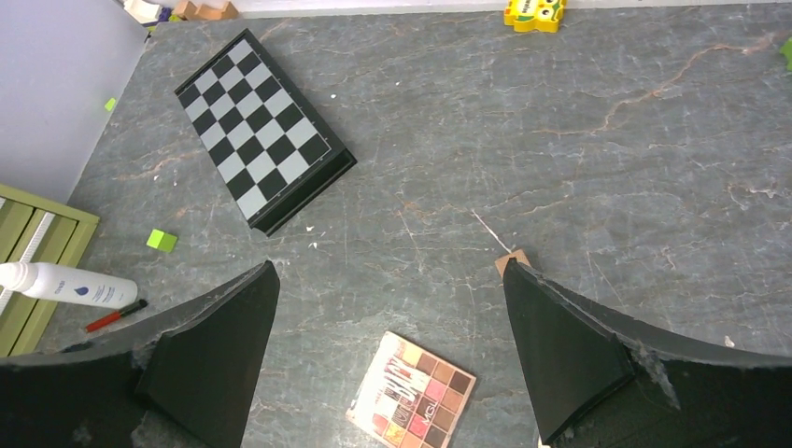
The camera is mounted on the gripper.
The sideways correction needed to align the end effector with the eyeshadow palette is twenty-two millimetres to the right.
